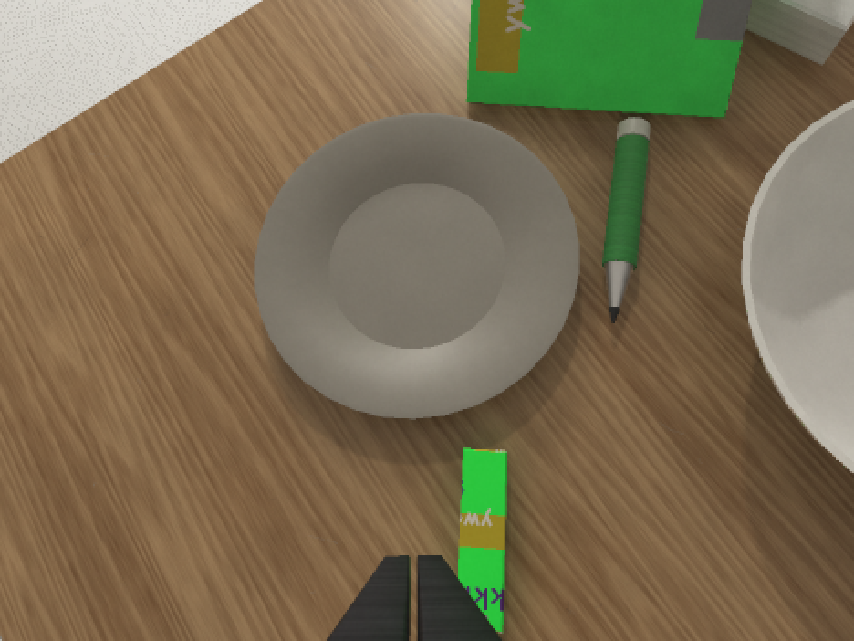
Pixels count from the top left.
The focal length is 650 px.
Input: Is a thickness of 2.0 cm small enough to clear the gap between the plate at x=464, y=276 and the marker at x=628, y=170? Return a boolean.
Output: False
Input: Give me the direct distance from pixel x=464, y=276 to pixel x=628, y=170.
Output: Roughly 9.3 cm.
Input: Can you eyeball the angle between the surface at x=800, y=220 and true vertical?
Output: Roughly 43°.
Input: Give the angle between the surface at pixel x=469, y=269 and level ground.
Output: Roughly 0°.
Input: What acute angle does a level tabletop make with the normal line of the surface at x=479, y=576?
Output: Roughly 90°.
